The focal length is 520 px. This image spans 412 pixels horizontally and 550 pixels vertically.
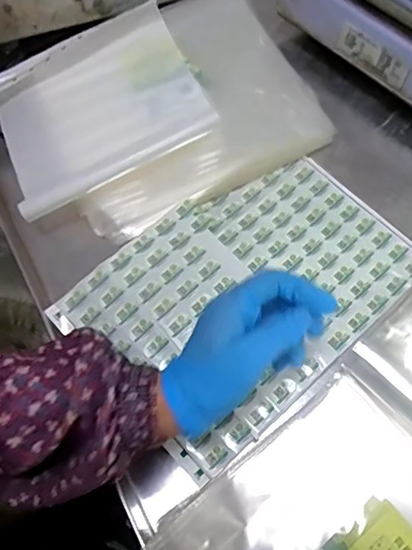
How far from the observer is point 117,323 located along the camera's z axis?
467 millimetres

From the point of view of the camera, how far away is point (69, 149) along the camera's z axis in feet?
1.796

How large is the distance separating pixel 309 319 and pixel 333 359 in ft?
0.400

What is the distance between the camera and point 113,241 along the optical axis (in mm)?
529

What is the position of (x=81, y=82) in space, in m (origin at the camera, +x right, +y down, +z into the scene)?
(-0.138, -0.214, 0.600)

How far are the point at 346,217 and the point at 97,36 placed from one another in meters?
0.356

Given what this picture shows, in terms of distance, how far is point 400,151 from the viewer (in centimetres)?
55.1

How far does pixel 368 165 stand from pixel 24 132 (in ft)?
1.238

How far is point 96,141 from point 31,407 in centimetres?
31.7

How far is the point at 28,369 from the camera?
1.076 feet

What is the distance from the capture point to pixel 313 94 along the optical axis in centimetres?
58.8

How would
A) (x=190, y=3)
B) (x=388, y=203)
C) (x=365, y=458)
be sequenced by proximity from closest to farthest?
1. (x=365, y=458)
2. (x=388, y=203)
3. (x=190, y=3)

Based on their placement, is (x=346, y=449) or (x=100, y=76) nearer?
(x=346, y=449)

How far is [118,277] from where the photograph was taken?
18.95 inches

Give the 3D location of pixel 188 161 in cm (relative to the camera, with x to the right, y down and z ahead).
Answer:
(-1.7, -11.3, 52.9)

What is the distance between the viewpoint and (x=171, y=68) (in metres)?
0.588

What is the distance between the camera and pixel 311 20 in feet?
1.915

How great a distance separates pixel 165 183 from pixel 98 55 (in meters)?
0.198

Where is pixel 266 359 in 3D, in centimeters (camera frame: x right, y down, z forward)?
(4.0, 5.5, 33.0)

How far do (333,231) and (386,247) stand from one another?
0.054m

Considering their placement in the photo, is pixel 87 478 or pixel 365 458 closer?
pixel 87 478

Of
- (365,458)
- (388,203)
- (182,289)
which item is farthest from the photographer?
(388,203)

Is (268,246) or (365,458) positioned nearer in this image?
(365,458)
